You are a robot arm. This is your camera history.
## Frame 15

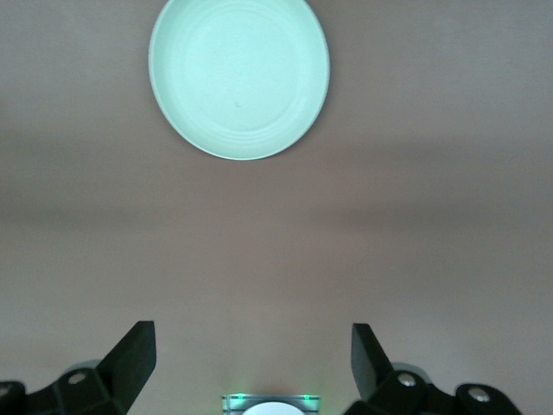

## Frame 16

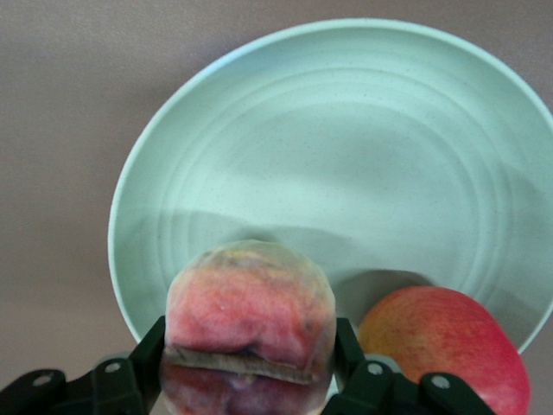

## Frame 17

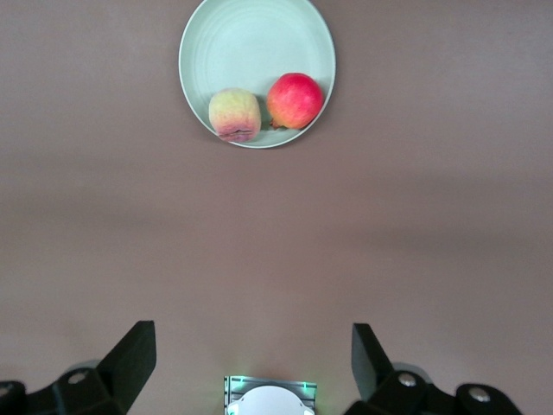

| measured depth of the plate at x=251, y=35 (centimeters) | 48.9 |
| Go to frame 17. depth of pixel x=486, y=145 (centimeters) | 52.5 |
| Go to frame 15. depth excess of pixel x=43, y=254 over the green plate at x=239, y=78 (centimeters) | 10.0 |
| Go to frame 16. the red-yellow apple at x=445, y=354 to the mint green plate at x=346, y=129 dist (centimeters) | 11.3 |
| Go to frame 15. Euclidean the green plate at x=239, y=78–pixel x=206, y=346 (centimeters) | 47.1 |
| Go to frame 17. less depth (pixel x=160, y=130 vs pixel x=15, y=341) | pixel x=160, y=130 |
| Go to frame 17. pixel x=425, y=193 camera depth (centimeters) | 55.5 |
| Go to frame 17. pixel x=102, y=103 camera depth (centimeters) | 53.4 |
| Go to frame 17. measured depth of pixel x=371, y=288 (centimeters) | 61.9 |
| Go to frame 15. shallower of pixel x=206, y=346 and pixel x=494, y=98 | pixel x=494, y=98 |
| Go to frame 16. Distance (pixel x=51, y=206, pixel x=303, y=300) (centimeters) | 14.7 |
